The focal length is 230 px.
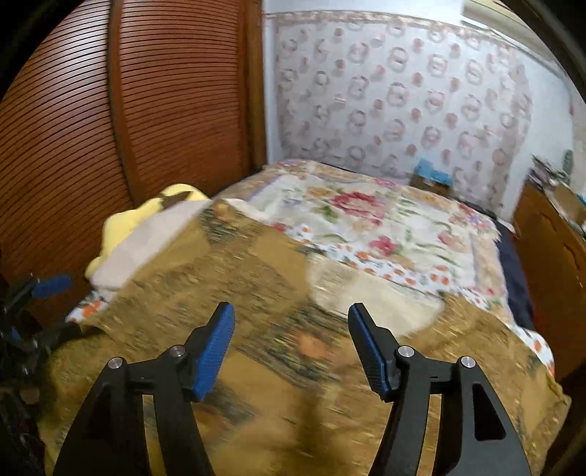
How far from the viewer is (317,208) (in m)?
0.86

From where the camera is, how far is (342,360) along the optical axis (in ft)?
0.56

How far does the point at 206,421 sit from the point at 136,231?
0.923 feet

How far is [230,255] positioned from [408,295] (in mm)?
216

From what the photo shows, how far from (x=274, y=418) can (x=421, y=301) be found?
0.627 ft

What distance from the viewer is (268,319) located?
0.693ft

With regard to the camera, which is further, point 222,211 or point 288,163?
point 288,163

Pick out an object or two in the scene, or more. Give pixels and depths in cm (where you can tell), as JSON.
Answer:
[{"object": "bed", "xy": [512, 271]}, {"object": "brown-gold patterned garment", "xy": [227, 293], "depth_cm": 23.3}, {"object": "floral quilt", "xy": [366, 220], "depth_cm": 81.0}]

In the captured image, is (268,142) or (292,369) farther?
(268,142)

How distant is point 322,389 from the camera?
0.491ft

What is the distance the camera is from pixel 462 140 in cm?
120.1

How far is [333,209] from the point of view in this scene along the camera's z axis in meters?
0.86

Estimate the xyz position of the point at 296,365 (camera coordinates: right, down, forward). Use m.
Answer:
(0.003, 0.096, 0.172)

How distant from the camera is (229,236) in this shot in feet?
0.98

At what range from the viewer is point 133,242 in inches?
10.53

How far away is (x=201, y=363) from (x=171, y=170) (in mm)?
959

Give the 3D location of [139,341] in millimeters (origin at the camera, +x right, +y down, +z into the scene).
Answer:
(-156, 94, 178)

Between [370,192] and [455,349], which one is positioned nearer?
[455,349]
